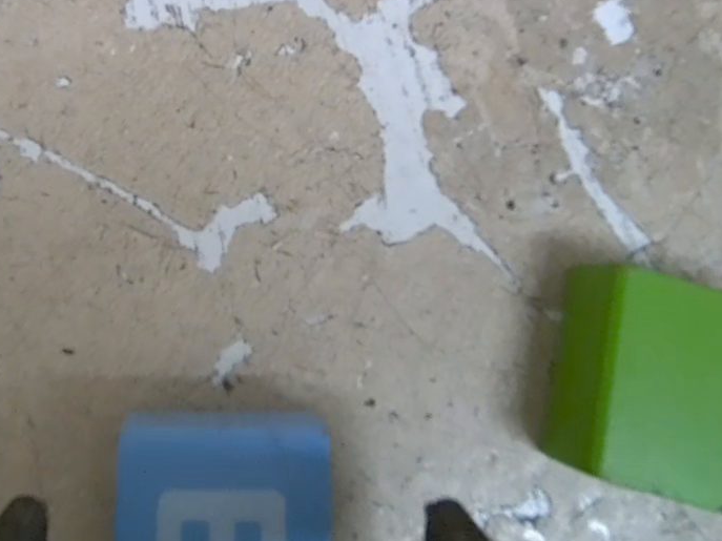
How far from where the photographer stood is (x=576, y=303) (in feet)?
0.421

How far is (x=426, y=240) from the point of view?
0.417 feet

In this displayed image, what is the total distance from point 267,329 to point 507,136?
53 mm

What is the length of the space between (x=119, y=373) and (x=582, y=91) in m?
0.094

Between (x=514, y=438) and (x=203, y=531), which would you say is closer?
(x=203, y=531)

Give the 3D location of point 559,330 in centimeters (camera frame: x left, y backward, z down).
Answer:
(-3.2, -13.2, 0.8)

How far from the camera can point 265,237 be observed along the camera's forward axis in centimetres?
12.0

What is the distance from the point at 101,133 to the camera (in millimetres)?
114

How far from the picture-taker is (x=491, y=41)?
0.429 ft

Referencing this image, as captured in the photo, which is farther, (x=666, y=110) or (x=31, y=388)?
(x=666, y=110)

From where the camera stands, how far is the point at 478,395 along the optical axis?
0.422 ft

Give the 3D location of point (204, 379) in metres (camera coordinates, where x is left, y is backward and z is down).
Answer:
(0.026, -0.118, 0.016)

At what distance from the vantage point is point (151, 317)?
0.116m

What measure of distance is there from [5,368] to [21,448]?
0.47 inches

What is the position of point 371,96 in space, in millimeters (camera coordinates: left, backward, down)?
(-1, -125, -29)

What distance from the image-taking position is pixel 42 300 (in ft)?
0.365

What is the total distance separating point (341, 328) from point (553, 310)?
0.037 metres

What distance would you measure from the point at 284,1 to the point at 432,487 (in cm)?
8.1

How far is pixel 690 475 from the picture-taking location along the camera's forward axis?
12.0 cm

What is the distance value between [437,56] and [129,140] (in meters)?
0.057
